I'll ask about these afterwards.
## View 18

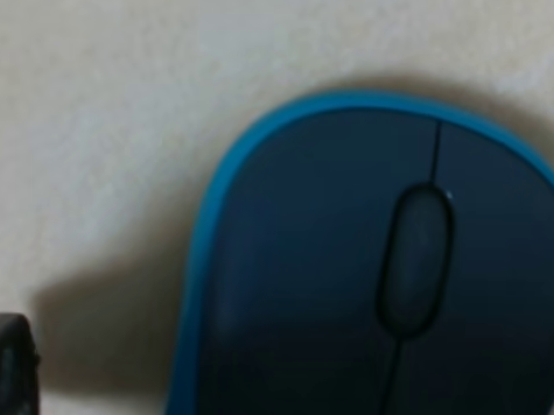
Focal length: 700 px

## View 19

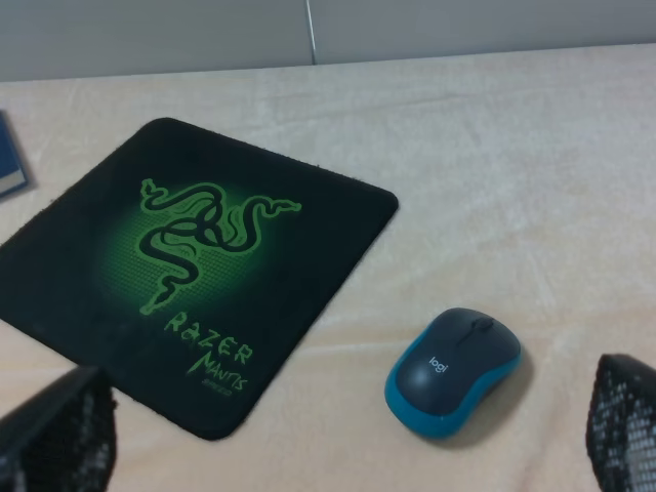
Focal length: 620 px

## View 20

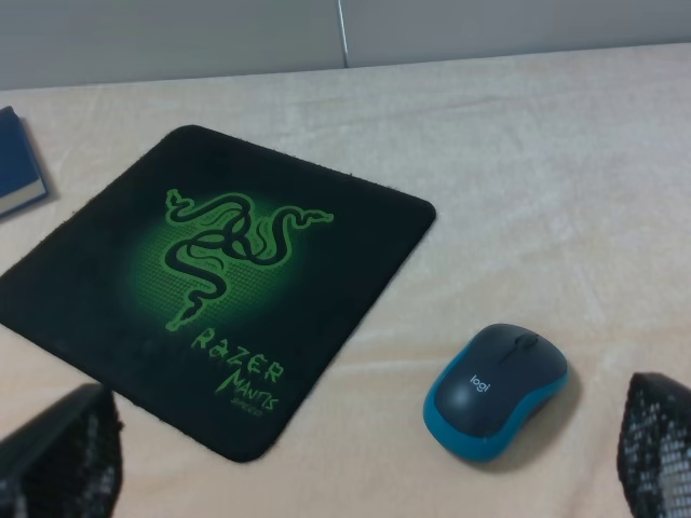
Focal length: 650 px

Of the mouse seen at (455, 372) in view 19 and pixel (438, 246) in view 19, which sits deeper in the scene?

Pixel (438, 246) in view 19 is farther.

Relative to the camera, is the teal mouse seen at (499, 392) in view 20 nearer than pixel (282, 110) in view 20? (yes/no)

yes

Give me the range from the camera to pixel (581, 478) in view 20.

36.5 cm.

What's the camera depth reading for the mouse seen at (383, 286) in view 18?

Roughly 9.6 cm.

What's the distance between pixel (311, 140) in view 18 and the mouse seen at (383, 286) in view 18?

Looks like 2.3 cm.

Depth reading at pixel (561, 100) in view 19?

It's roughly 59.4 cm from the lens.

